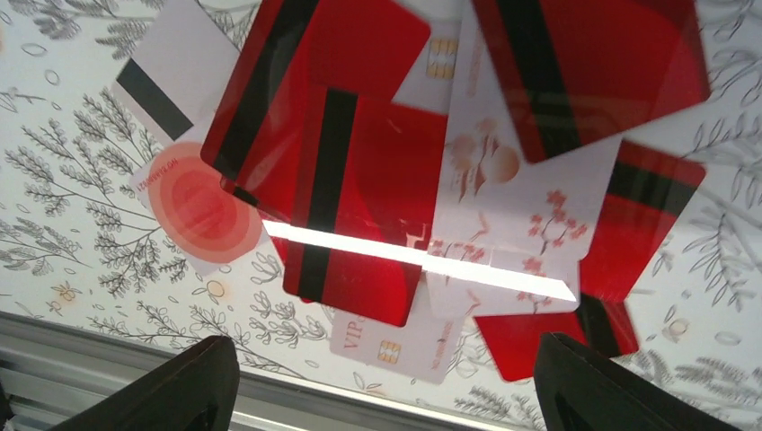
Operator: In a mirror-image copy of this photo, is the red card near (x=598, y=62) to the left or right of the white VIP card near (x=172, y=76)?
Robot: left
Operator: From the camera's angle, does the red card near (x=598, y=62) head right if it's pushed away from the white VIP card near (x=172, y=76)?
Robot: yes
